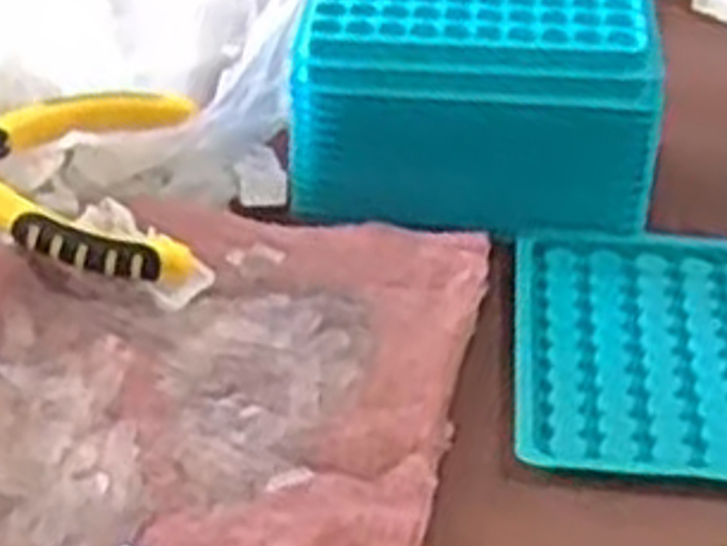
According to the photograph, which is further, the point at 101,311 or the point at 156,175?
the point at 156,175

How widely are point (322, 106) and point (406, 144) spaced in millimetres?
33

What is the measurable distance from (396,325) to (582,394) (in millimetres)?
67

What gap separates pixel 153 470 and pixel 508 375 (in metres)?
0.131

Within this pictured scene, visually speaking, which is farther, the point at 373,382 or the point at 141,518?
the point at 373,382

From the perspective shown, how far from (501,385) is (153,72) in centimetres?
19.4

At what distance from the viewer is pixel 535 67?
573 millimetres

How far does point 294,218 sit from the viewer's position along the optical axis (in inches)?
24.31

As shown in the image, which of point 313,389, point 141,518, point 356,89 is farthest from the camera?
point 356,89

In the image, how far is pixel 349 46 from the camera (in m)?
0.576

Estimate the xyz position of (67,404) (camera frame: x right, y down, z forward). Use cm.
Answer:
(-9.3, 4.1, 50.6)

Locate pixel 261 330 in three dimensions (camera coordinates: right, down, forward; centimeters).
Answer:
(-3.4, 1.9, 54.5)

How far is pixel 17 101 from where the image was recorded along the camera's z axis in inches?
24.55

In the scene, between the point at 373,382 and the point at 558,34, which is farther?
the point at 558,34

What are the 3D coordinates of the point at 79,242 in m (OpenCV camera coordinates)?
(-0.098, -0.011, 0.556)

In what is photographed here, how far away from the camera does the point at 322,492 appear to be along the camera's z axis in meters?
0.474

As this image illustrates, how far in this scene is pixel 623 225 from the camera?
59.9 centimetres

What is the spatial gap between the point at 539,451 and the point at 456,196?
0.127 m

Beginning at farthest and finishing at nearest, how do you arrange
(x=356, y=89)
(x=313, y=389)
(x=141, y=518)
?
(x=356, y=89)
(x=313, y=389)
(x=141, y=518)

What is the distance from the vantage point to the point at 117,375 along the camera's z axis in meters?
0.519

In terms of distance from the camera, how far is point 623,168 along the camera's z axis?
588mm

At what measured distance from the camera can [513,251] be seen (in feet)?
1.977

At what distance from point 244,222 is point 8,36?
5.18 inches
